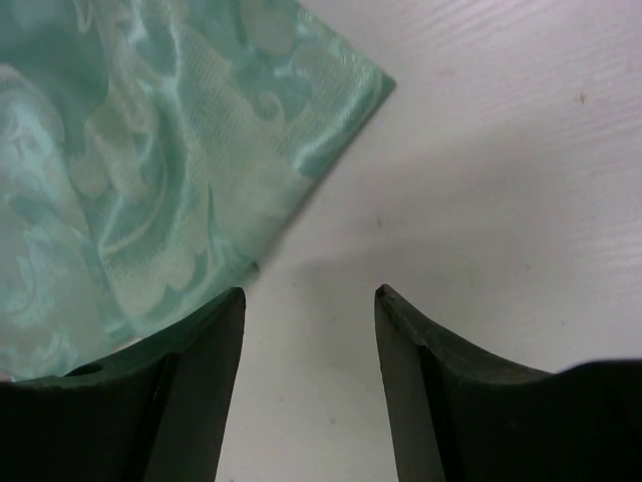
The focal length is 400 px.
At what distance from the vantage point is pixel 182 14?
17.1 centimetres

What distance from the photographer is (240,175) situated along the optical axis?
0.605 feet

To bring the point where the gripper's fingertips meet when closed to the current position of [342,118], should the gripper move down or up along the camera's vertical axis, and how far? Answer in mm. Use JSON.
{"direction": "up", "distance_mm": 70}

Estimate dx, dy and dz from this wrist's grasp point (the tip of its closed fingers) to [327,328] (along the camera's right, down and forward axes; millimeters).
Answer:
(8, 25, 58)

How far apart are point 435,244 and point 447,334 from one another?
0.077 meters

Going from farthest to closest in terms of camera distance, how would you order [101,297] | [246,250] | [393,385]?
[101,297]
[246,250]
[393,385]

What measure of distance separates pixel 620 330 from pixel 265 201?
6.12 inches

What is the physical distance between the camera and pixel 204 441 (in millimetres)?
99

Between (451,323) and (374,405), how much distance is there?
0.221ft

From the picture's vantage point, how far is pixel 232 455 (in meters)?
0.277

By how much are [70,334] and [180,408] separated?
10.59 inches

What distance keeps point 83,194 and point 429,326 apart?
7.02 inches

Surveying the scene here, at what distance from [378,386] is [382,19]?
0.554 ft

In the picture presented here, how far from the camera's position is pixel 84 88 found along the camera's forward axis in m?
0.192

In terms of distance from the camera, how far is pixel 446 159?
154 mm

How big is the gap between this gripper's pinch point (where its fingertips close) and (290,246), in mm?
52

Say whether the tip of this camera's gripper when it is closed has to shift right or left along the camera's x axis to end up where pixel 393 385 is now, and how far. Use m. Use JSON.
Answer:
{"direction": "right", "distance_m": 0.025}

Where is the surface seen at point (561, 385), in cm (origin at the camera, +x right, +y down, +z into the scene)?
(2.3, 1.4, 3.8)

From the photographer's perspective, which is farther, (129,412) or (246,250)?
(246,250)

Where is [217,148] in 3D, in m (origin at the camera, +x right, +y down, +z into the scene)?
(-0.050, -0.045, 0.187)

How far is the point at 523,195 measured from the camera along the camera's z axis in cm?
14.8

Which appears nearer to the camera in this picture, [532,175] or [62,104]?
[532,175]

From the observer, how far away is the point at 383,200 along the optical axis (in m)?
0.170

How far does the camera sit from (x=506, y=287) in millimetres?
163

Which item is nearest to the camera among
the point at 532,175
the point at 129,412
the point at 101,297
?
the point at 129,412

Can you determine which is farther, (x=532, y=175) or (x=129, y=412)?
(x=532, y=175)

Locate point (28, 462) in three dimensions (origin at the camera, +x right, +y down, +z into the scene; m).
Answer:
(-0.035, 0.026, 0.046)
